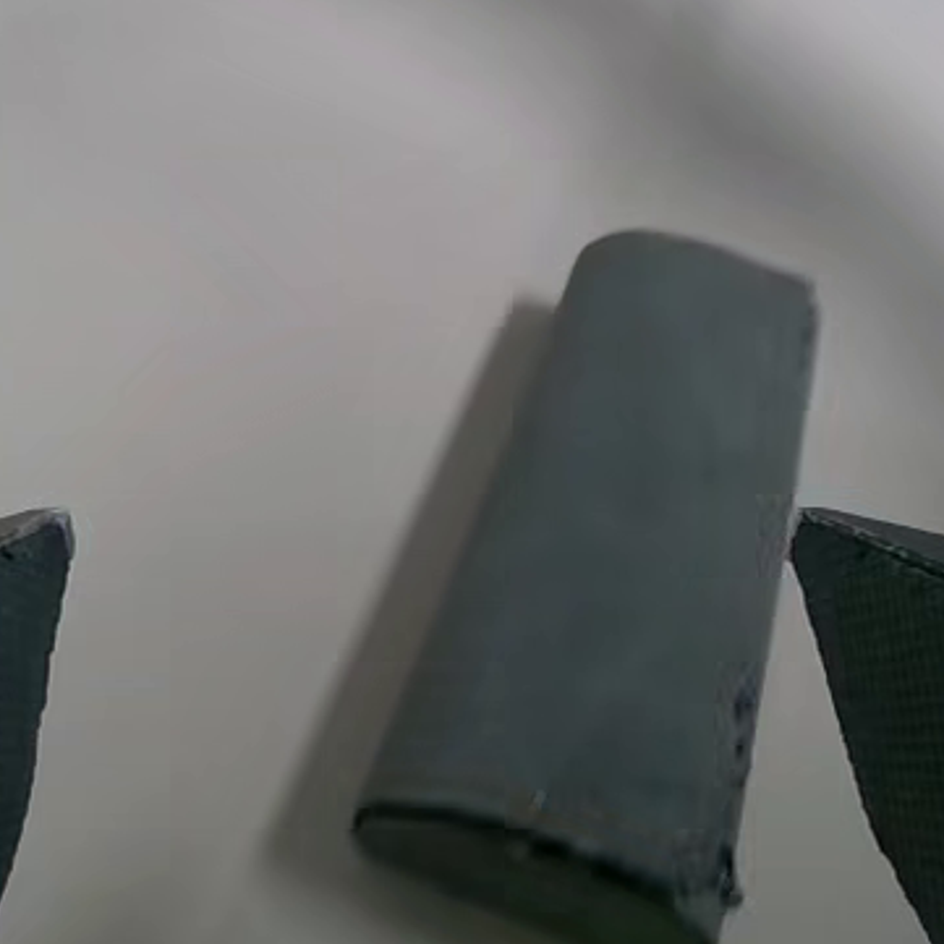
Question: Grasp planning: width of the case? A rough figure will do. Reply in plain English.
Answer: The breadth of the case is about 53mm.

